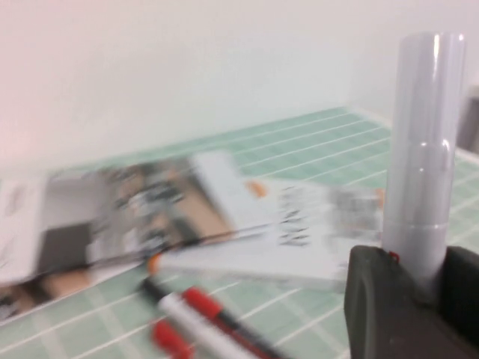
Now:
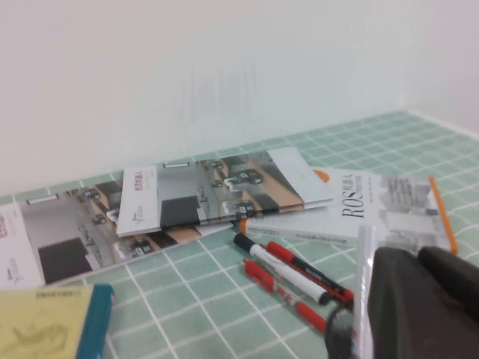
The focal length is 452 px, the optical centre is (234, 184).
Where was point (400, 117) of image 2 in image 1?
[340, 113]
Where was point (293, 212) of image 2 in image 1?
[220, 242]
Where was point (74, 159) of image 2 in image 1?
out of view
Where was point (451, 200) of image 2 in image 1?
hidden
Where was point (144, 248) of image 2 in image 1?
[8, 308]
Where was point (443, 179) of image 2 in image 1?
[394, 191]
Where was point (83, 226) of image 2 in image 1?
out of view
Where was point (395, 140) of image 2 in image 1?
[337, 141]
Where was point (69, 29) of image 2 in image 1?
out of view
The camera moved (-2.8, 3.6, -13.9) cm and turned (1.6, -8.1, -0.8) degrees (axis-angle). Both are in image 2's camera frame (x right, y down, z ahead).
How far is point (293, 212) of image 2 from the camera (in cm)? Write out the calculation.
Same point in image 1: (220, 242)
Lens distortion: small
Corrected for the turn = (220, 242) rotated by (-1.6, 8.1, 0.8) degrees = (283, 256)
Parallax in y = 256 - 212 = 44 px
Pixels from centre = 256 - 184 = 72 px
Depth = (focal length * move down - pixels from centre * move ahead) / parallax = (452 * 3.6 - 72 * (-13.9)) / 44 = (1627.2 - (-1000.8)) / 44 = 2628 / 44 = 59.7 cm
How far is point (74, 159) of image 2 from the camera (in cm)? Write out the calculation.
Same point in image 1: out of view, so can't triangulate
Depth: about 70.5 cm
